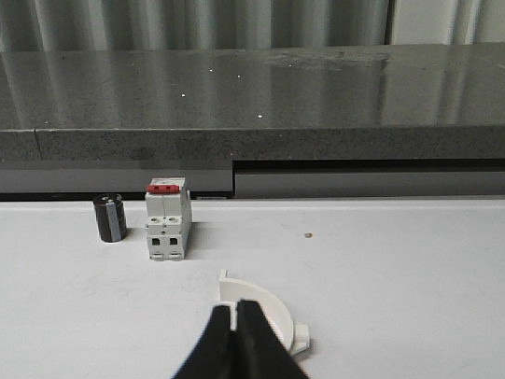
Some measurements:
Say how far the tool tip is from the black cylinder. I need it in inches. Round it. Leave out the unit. 15
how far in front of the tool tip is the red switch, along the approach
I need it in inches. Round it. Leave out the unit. 13
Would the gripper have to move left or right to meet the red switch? left
